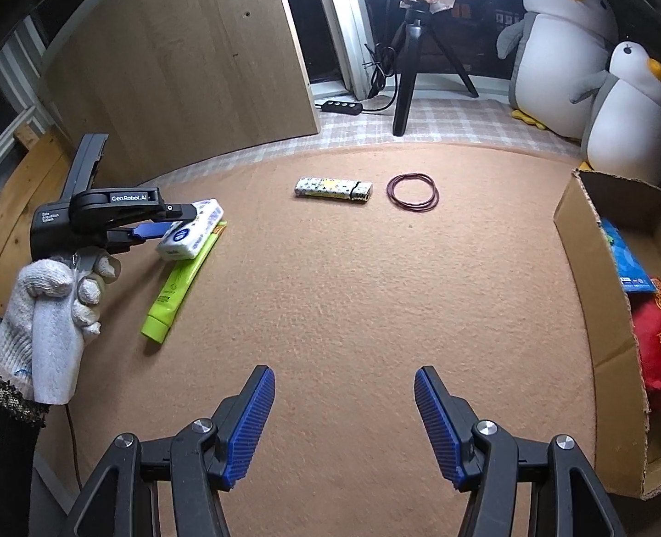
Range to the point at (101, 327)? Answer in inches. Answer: 11.9 in.
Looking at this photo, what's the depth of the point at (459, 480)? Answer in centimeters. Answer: 5.4 cm.
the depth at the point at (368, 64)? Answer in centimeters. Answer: 35.3 cm.
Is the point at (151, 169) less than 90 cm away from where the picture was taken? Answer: Yes.
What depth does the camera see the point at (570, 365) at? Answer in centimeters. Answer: 15.0 cm.
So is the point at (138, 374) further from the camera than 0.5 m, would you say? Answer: No.
